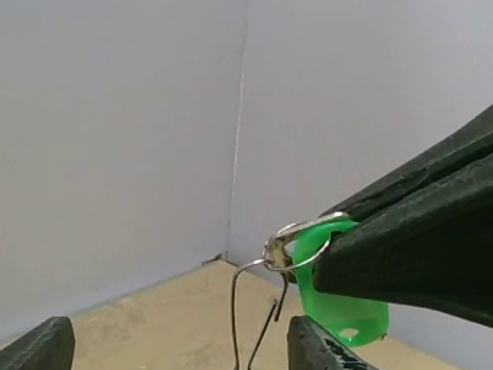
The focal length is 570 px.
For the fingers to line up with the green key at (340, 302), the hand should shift 0.04 m right.
